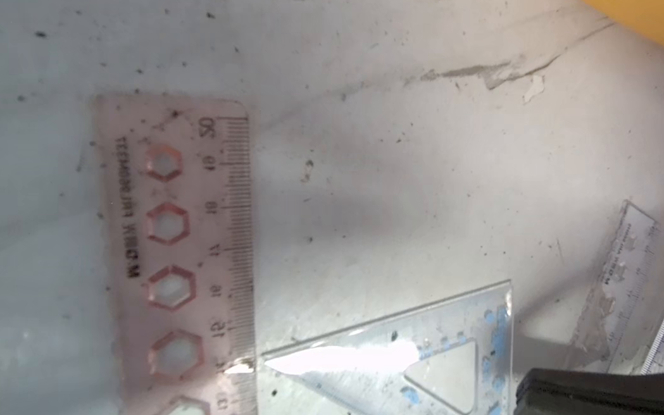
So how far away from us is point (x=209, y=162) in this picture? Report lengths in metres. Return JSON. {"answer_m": 0.108}
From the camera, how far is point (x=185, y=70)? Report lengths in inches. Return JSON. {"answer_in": 4.1}
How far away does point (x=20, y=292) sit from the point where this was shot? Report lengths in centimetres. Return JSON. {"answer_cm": 10.3}
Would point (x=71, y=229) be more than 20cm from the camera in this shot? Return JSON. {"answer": false}
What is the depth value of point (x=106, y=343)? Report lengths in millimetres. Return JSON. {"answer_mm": 110}
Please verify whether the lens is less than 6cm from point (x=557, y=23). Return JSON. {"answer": false}
